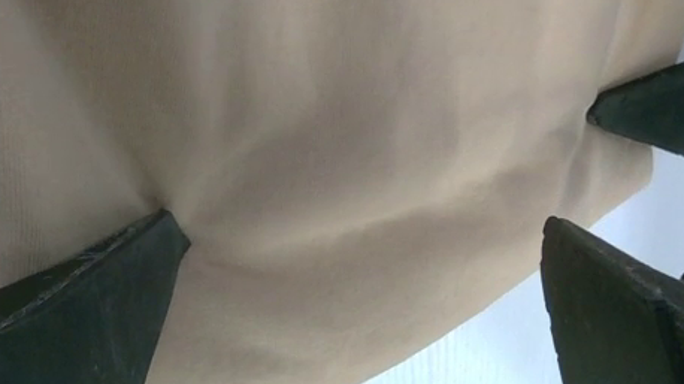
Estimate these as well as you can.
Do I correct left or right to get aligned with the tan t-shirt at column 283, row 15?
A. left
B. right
A. left
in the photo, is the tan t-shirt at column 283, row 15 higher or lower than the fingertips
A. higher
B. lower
A. higher
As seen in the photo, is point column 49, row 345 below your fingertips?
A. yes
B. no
A. yes
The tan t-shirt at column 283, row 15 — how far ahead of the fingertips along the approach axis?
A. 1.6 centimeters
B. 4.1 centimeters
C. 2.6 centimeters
B. 4.1 centimeters
